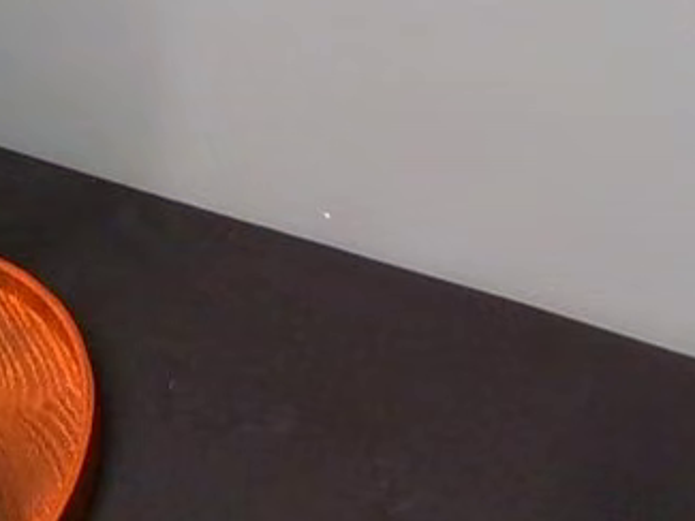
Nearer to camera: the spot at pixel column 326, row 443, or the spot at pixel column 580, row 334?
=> spot at pixel column 326, row 443
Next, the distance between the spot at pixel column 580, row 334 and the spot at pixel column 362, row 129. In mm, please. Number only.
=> 147
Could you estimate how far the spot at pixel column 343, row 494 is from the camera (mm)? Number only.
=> 300
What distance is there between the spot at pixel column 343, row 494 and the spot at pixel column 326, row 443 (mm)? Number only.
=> 28
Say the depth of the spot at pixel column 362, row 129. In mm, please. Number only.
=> 424
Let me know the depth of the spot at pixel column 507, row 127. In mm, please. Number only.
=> 383
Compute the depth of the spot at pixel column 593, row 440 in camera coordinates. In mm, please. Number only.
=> 324
